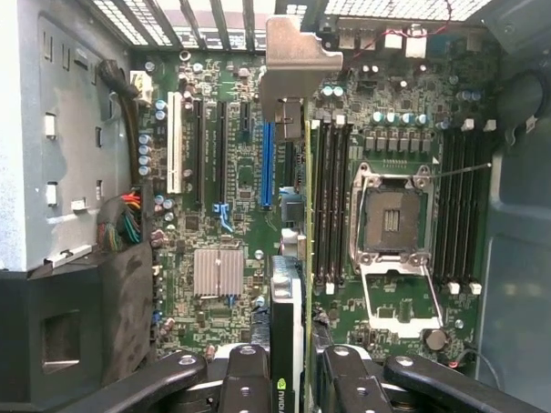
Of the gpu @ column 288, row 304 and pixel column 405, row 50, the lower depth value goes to the gpu @ column 288, row 304.
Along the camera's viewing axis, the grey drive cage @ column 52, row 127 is 19.8 cm out.
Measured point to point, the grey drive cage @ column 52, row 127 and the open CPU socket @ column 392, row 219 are 27.4 cm apart.
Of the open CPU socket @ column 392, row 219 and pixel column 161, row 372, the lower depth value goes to pixel column 161, row 372.
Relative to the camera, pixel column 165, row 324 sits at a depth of 32.5 cm.
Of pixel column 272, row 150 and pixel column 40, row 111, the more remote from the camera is pixel column 272, row 150.
